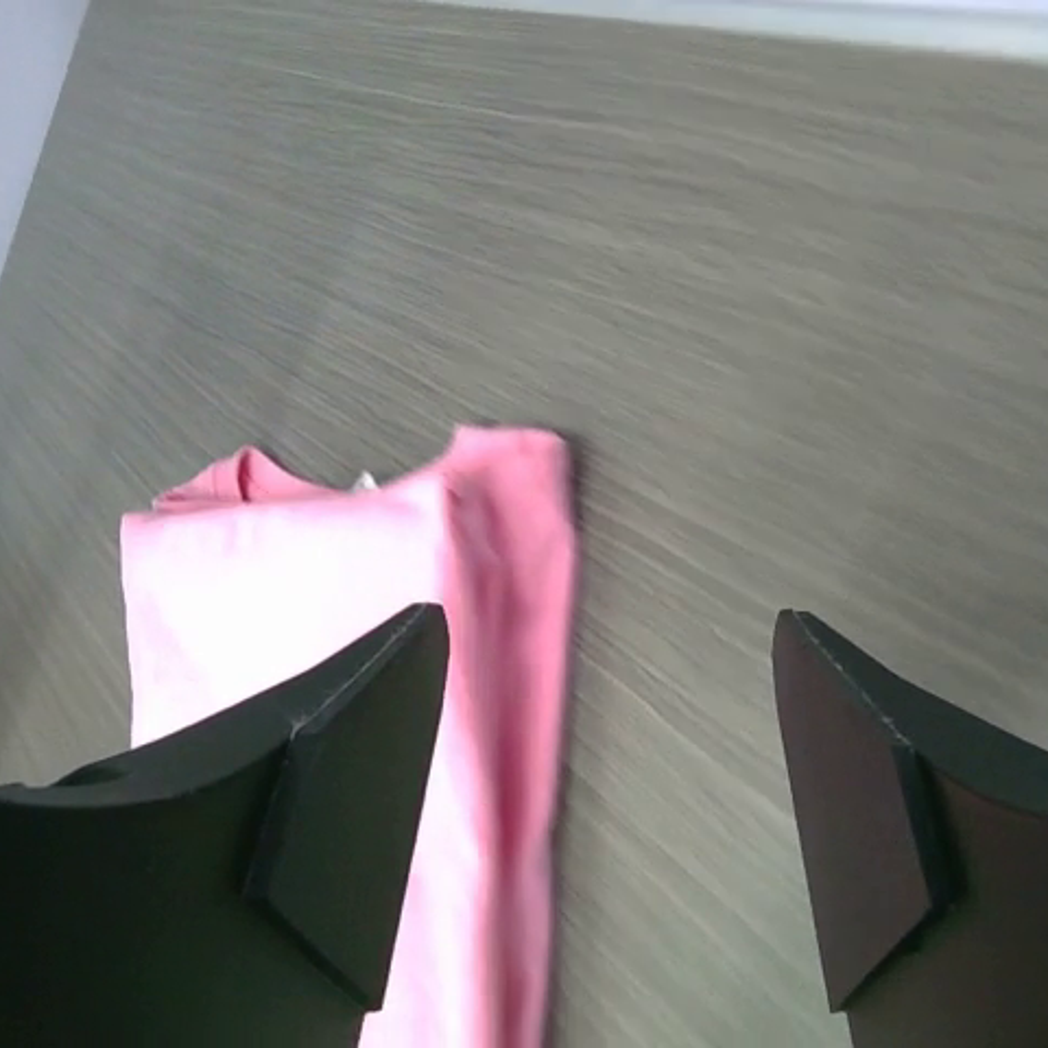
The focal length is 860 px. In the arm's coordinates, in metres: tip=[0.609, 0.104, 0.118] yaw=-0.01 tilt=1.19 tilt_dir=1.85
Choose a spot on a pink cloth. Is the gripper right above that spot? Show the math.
Pink cloth: at (260, 568)
Where the gripper would land: (818, 658)
Offset right in the image ≈ -0.214 m
Offset up in the image ≈ 0.040 m
Image right, in the arm's axes = (cos(yaw), sin(yaw)) = (cos(-0.01), sin(-0.01)) = (1.000, -0.010)
Image up, in the arm's axes = (-sin(yaw), cos(yaw)) = (0.010, 1.000)
Move = offset right · image right + offset up · image up = -0.214 · (1.000, -0.010) + 0.040 · (0.010, 1.000) = (-0.214, 0.042) m
Target = tip + move = (0.609, 0.104) + (-0.214, 0.042) = (0.395, 0.146) m
Length of the move = √((-0.214)² + 0.042²) = 0.218 m
Lined up (within 0.02 m)? 0.218 ≥ 0.02, so no
